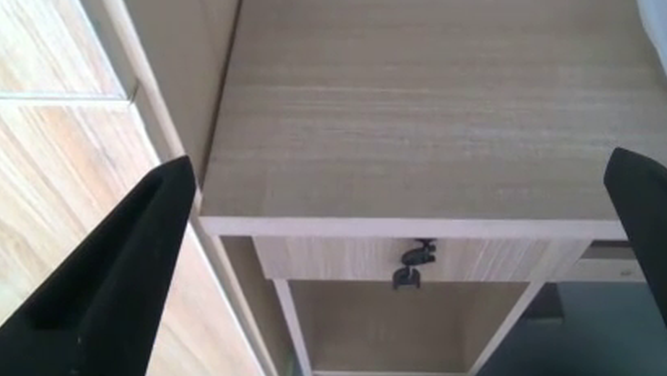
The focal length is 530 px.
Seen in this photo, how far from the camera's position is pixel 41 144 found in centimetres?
33.9

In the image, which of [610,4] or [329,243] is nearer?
[329,243]

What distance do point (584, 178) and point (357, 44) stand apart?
23.0 cm

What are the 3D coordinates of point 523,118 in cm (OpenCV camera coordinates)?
(16.0, -5.8, 44.3)

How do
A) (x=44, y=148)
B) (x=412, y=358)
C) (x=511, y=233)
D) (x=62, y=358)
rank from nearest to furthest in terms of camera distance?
(x=62, y=358)
(x=44, y=148)
(x=511, y=233)
(x=412, y=358)

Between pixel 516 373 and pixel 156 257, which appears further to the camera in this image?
pixel 516 373

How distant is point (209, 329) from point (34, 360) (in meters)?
0.58

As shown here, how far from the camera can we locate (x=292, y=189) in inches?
15.88

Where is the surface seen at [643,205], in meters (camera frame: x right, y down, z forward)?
(0.067, 0.004, 0.112)

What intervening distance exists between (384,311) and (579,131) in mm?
600

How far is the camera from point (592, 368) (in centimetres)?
100.7

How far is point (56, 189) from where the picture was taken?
1.258 ft

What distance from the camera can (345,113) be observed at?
1.463 ft

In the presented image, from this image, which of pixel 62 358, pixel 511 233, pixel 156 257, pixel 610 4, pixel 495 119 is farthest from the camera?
pixel 610 4

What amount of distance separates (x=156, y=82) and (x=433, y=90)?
0.24 m

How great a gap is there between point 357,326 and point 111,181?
65.5 centimetres

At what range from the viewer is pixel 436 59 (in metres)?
0.48

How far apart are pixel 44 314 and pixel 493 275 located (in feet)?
1.54

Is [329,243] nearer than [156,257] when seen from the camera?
No

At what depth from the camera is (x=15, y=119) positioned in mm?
320

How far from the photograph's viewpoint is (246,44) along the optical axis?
1.615ft

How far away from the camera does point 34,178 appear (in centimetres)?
37.1

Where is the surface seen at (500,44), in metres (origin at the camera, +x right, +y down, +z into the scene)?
(0.156, -0.134, 0.494)
